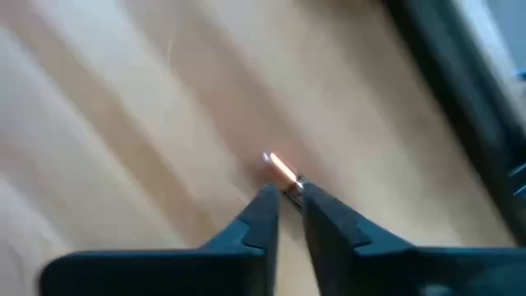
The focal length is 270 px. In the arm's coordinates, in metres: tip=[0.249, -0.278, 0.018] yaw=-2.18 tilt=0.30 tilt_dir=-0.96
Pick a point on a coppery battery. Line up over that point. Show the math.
Coppery battery: at (282, 171)
Spot straight below the gripper: (285, 182)
Gap right in the picture ≈ -0.001 m
Gap up in the picture ≈ 0.005 m
Picture right, in the arm's axes = (cos(yaw), sin(yaw)) = (cos(-2.18), sin(-2.18)) = (-0.572, -0.820)
Picture up, in the arm's axes = (-sin(yaw), cos(yaw)) = (0.820, -0.572)
Move = gap right × picture right + gap up × picture up = -0.001 × (-0.572, -0.820) + 0.005 × (0.820, -0.572) = (0.005, -0.002) m
Target = tip + move = (0.249, -0.278) + (0.005, -0.002) = (0.254, -0.280) m
Distance to move = √(0.005² + (-0.002)²) = 0.005 m
Lined up before moving (within 0.02 m)? 0.005 < 0.02, so yes
